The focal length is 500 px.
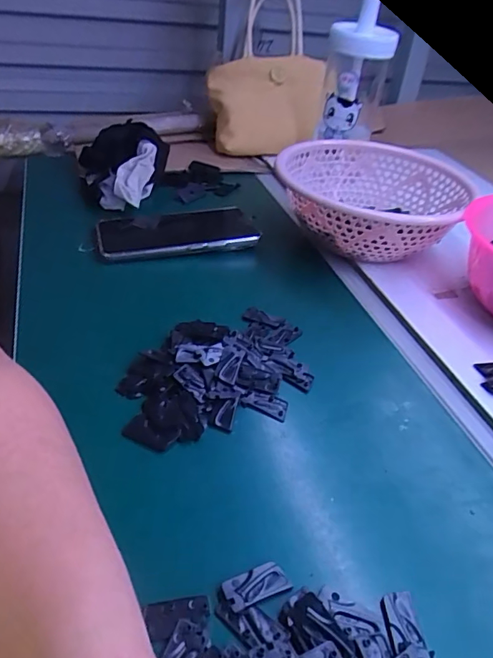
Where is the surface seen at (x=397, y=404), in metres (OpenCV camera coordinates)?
(0.110, 0.056, 0.366)

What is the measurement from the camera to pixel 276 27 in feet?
2.768

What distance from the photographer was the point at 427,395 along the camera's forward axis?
37.8cm

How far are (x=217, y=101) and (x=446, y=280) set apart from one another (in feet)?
1.333

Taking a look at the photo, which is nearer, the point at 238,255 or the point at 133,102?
the point at 238,255

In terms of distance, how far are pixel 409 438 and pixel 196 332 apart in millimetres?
178

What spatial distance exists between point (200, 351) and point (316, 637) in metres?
0.204

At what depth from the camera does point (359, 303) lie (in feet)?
1.523

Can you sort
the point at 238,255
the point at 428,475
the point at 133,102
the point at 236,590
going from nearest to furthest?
the point at 236,590 → the point at 428,475 → the point at 238,255 → the point at 133,102

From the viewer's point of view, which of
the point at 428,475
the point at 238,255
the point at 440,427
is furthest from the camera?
the point at 238,255

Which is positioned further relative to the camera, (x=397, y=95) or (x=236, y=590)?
(x=397, y=95)

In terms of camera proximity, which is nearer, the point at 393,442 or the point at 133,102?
the point at 393,442

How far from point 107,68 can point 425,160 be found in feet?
1.985

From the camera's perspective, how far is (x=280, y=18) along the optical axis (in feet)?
2.678

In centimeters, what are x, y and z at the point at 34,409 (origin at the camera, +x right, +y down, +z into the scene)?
(-10.9, 4.1, 25.6)

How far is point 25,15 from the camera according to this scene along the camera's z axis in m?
0.793

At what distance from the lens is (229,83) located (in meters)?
0.702

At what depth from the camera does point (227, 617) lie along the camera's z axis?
0.812ft

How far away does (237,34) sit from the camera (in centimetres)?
78.2

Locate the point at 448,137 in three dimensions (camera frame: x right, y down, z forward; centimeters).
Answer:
(32.5, -30.9, 80.6)

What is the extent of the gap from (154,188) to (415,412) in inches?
16.74

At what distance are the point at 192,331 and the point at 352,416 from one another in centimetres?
14.1

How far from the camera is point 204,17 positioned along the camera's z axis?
0.833m
